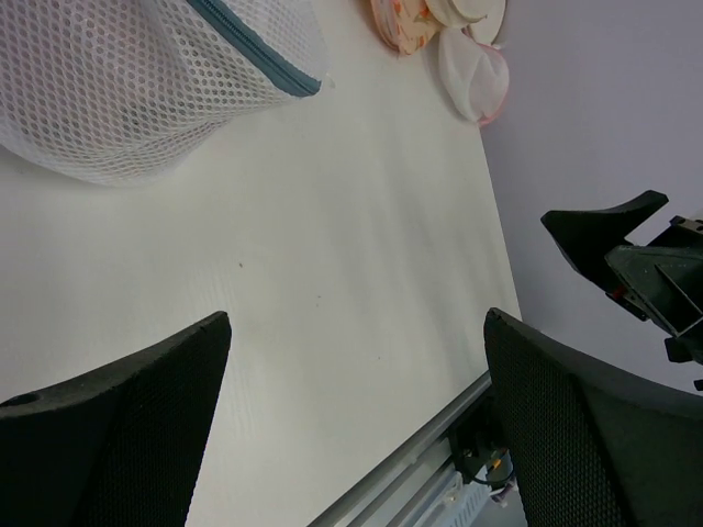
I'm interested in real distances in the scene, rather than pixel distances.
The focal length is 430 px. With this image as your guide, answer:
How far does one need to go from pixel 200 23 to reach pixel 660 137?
0.727 meters

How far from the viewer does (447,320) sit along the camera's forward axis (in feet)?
1.809

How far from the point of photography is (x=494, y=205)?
0.753 metres

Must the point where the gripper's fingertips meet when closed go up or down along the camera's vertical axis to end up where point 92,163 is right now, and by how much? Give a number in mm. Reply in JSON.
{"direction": "up", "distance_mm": 68}

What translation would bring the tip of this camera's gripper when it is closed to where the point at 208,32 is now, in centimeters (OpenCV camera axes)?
(-6.0, -11.5, 2.6)

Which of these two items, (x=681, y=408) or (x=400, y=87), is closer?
(x=681, y=408)

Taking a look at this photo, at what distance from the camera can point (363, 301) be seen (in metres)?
0.426

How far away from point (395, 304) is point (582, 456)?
0.386 m

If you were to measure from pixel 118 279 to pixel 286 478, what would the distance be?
7.41 inches

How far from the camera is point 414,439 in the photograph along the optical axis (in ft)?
1.496

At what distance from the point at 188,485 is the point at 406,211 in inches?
17.27

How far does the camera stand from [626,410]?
0.225 ft

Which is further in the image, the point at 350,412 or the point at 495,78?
the point at 495,78

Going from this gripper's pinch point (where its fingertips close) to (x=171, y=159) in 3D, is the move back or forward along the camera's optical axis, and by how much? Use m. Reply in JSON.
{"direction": "forward", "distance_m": 0.099}

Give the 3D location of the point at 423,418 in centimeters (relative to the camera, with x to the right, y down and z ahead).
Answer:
(7.3, 16.9, 47.4)

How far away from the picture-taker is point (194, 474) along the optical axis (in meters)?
0.117

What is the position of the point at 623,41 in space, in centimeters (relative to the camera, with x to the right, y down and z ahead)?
(41.9, -35.4, 67.0)

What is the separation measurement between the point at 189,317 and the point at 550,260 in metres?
0.685

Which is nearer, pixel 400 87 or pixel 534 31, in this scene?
pixel 400 87

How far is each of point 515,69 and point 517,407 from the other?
0.806 metres

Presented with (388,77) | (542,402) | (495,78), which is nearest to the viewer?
(542,402)

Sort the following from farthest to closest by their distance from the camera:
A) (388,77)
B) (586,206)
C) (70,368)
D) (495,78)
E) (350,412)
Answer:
(586,206), (495,78), (388,77), (350,412), (70,368)

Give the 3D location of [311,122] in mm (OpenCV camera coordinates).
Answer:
(-44, -137, 412)

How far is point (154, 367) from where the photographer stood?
0.313 feet

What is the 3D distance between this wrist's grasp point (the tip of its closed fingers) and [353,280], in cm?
27.0

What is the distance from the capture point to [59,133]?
0.614ft

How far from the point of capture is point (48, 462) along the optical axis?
6.3 centimetres
